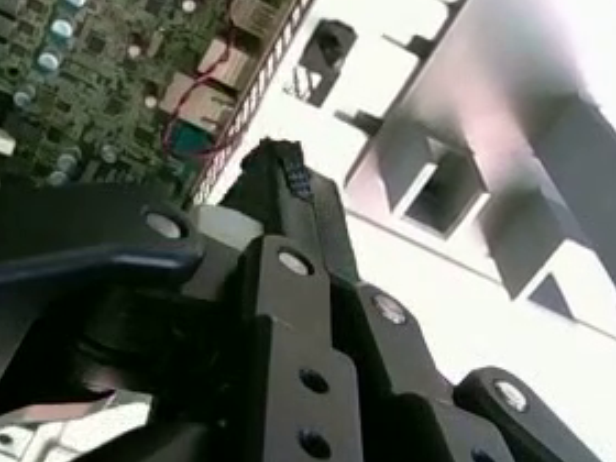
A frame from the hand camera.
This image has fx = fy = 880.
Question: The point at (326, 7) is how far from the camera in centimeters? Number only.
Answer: 19

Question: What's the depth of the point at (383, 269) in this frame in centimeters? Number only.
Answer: 43

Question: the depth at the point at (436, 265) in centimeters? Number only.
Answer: 43

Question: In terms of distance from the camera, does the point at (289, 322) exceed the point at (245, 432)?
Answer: yes

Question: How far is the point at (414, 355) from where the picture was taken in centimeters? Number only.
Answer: 12

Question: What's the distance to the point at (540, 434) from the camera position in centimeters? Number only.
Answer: 12

